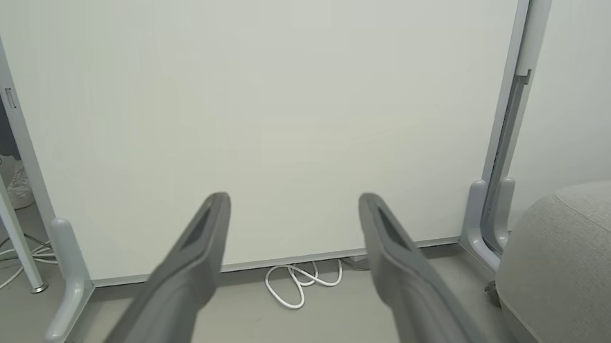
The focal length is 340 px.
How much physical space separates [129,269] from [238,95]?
1.569 feet

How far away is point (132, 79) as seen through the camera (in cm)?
61.8

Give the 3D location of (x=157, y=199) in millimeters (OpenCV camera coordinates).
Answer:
(-313, 61, 715)

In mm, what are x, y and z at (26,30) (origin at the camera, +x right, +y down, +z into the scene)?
(-473, -239, 561)

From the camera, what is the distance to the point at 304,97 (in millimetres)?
682

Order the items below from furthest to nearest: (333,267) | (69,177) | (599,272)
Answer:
1. (333,267)
2. (69,177)
3. (599,272)

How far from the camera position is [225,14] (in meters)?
0.603

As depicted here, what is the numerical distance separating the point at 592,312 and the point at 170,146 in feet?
2.430

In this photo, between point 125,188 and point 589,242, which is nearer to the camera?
point 589,242

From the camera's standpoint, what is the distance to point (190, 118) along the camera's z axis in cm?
66.2

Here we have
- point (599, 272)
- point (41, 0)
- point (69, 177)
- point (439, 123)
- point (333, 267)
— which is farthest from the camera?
point (333, 267)

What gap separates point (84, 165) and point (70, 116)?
3.90 inches

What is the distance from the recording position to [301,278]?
34.19 inches

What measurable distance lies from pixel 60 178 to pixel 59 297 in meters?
0.365

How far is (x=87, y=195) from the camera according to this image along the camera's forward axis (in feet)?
2.252

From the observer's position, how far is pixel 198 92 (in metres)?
0.645

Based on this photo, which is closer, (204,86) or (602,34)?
(204,86)

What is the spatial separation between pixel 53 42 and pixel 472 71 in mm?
801

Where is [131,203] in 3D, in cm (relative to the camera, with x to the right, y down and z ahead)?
(-36.5, 6.7, 70.9)

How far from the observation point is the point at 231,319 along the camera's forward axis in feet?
2.462

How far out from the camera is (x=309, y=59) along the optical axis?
0.657m

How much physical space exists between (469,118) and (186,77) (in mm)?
606

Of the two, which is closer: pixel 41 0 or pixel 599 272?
pixel 599 272
